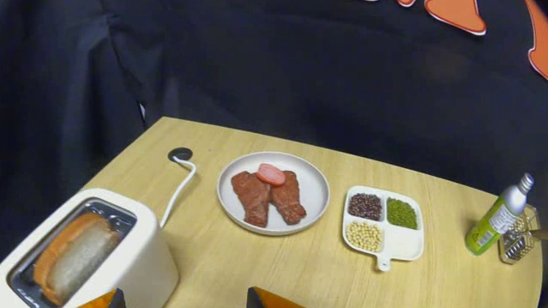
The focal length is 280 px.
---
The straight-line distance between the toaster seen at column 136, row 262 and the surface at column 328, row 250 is 31.0 centimeters.
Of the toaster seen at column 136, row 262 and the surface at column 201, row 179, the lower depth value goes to the toaster seen at column 136, row 262.
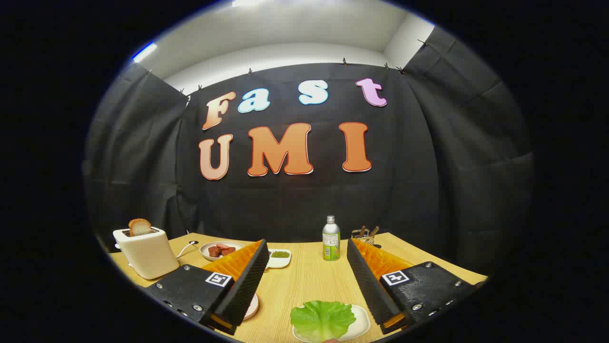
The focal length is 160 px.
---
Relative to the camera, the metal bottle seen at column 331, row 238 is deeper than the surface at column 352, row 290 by 20.0 centimeters.
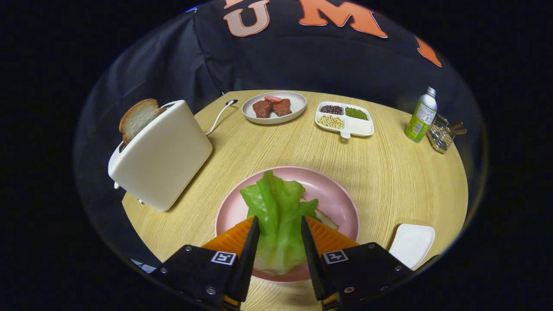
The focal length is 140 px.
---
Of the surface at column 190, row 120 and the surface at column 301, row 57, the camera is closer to the surface at column 190, row 120.
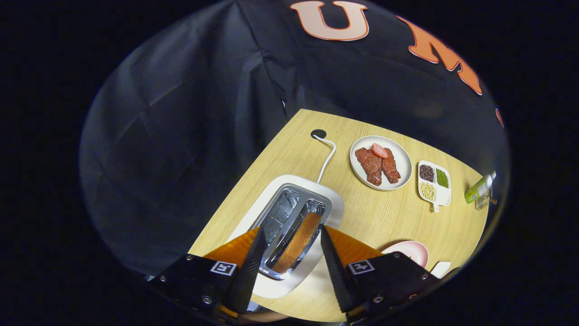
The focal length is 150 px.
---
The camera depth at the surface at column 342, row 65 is 46.7 centimeters.
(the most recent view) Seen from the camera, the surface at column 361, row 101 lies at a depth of 57.7 centimeters.
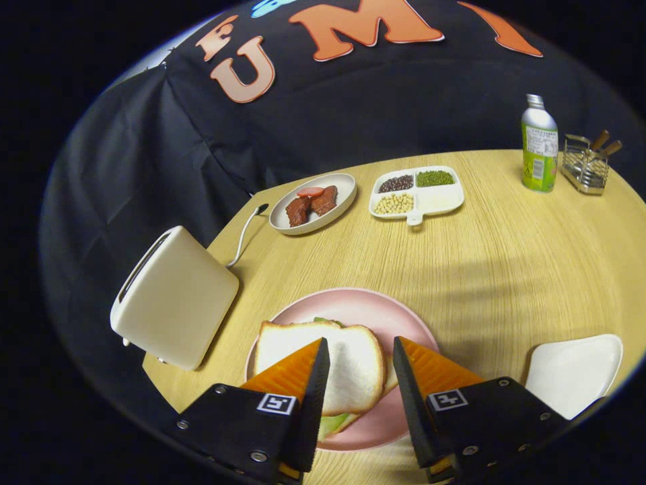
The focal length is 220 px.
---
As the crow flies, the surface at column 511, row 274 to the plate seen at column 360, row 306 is 18.0 centimeters.
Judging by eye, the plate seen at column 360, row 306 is 22.9 centimeters from the camera.
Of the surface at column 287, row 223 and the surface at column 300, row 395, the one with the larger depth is the surface at column 287, row 223.
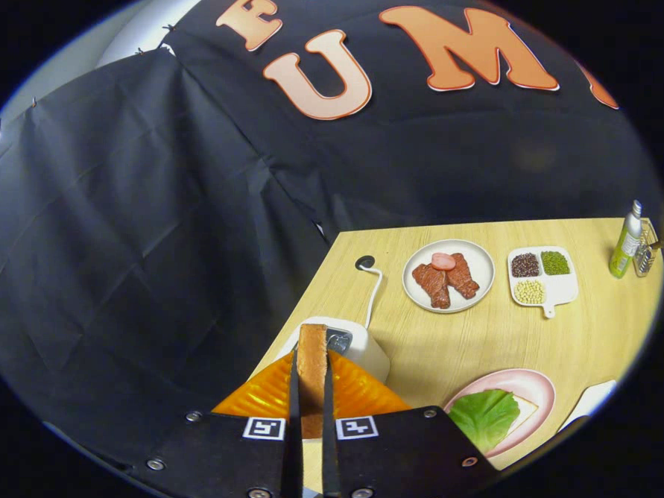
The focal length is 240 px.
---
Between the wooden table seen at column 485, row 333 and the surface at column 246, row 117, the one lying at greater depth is the surface at column 246, row 117.
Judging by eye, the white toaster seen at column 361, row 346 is 28.0 centimeters from the camera.
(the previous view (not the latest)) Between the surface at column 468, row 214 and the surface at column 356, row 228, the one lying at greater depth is the surface at column 356, row 228.
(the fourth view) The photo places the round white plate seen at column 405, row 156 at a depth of 38.2 centimeters.
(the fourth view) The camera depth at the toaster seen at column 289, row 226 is 18.6 centimeters.
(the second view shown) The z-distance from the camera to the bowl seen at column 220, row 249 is 51.5 centimeters.
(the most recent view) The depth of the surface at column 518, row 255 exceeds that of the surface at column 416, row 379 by 8.1 centimeters.
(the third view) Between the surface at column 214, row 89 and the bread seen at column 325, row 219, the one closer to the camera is the bread seen at column 325, row 219.
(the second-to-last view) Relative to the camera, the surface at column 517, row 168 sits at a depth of 30.3 centimeters.
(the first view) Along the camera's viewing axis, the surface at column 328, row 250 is 43.1 centimeters out.
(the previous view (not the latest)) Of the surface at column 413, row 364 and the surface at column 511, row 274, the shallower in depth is the surface at column 413, row 364.
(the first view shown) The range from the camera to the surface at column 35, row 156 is 66.0 centimeters.
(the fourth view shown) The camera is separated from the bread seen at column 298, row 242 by 16.9 centimeters.
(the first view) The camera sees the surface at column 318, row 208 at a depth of 49.6 centimeters.
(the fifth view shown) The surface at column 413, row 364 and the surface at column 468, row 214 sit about 27.9 centimeters from each other.
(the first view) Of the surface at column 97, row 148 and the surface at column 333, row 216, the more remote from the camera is the surface at column 97, row 148.
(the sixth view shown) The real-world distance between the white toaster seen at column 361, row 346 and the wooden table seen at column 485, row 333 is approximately 26.2 centimeters.
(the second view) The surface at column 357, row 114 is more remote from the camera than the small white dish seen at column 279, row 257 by 32.9 centimeters.
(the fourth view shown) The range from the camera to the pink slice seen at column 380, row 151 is 39.5 centimeters.
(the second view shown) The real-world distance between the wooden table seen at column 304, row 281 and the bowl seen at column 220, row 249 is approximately 38.8 centimeters.
